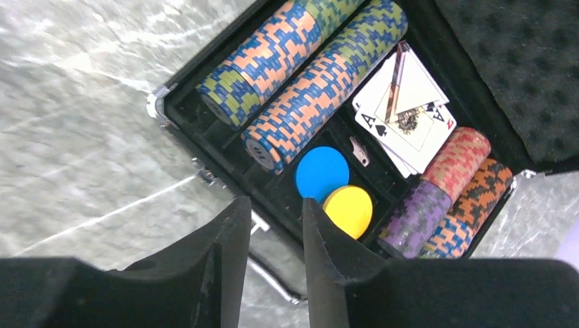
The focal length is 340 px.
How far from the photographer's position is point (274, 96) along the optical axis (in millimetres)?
251

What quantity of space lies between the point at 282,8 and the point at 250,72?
0.185 feet

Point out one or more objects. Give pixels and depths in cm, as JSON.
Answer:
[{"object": "blue disc", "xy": [322, 172], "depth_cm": 27.9}, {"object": "yellow disc", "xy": [348, 209], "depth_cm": 28.0}]

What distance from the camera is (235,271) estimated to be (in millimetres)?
114

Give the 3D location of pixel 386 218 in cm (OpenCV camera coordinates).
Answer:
(8.5, 4.8, 29.4)

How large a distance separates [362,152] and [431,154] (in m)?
0.066

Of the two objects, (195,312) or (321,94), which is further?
(321,94)

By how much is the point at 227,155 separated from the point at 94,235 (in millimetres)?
107

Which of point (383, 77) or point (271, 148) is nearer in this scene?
point (271, 148)

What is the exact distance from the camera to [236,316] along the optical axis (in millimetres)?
120

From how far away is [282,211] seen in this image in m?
0.243

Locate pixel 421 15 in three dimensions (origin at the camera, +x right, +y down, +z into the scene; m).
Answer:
(0.109, -0.123, 0.274)

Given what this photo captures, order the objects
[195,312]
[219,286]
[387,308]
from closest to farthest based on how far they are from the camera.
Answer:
[387,308] → [195,312] → [219,286]

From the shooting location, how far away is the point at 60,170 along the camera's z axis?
8.58 inches

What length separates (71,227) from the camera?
22.2 cm

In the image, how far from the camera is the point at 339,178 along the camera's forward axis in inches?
11.26

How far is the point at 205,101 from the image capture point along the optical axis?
8.91 inches

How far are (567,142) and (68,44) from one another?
16.51 inches
